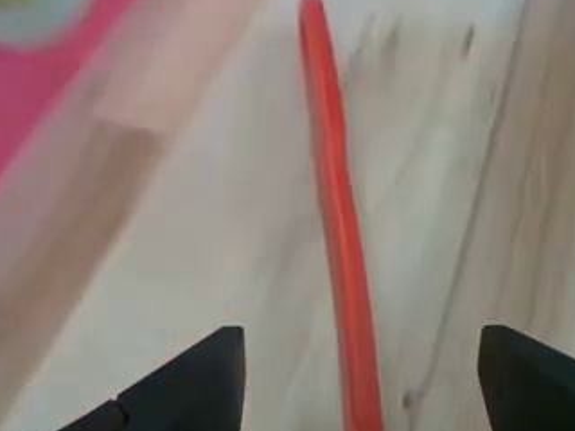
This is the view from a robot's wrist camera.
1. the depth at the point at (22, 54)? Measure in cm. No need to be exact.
23
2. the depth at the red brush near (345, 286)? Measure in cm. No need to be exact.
16
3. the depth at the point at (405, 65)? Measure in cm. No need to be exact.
20
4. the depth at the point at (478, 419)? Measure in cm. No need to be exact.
13
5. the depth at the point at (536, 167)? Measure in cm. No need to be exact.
17
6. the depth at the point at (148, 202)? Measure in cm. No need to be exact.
18
